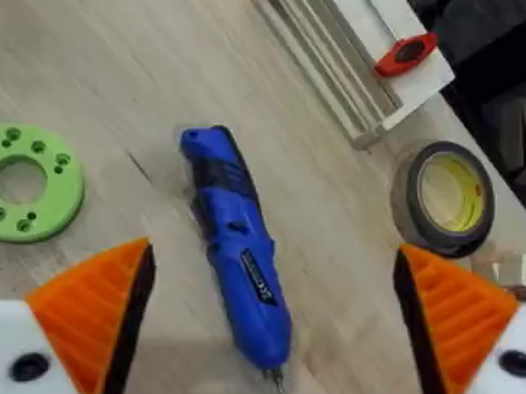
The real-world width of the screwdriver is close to 0.054 metres.
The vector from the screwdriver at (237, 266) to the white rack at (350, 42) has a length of 0.234 metres.
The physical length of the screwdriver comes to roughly 0.224 metres.
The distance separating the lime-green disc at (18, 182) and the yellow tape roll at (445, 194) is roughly 0.401 metres.
